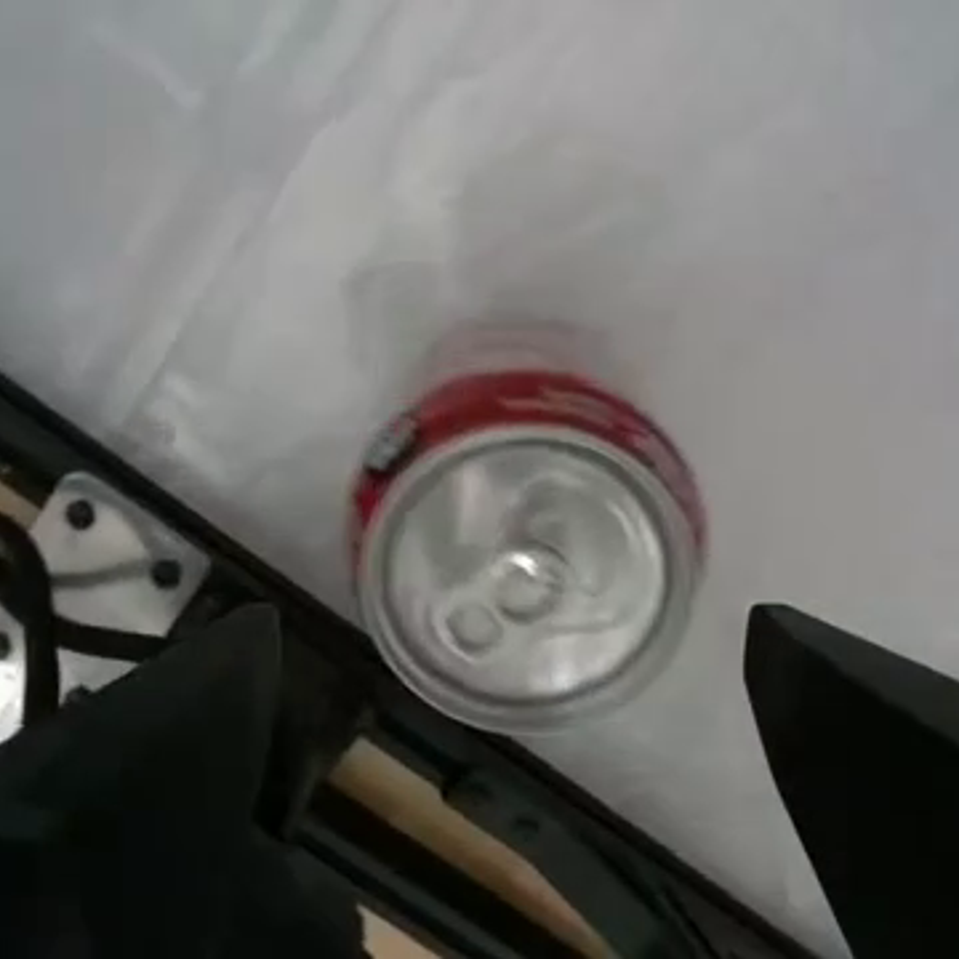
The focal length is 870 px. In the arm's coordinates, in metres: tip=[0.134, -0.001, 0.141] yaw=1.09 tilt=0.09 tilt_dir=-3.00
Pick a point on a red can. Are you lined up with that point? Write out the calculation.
Red can: pixel (528, 550)
Going straight down, the gripper lands at: (496, 469)
Error right in the picture ≈ 0.008 m
Error up in the picture ≈ -0.020 m
Picture right, in the arm's axes = (cos(yaw), sin(yaw)) = (cos(1.09), sin(1.09)) = (0.462, 0.887)
Picture up, in the arm's axes = (-sin(yaw), cos(yaw)) = (-0.887, 0.462)
Move = error right * picture right + error up * picture up = 0.008 * (0.462, 0.887) + (-0.020) * (-0.887, 0.462) = (0.021, -0.002) m
Goal = tip + move = (0.134, -0.001) + (0.021, -0.002) = (0.155, -0.003) m
Distance to move = sqrt(0.021^2 + (-0.002)^2) = 0.021 m
Lined up (within 0.02 m)? 0.021 >= 0.02, so no
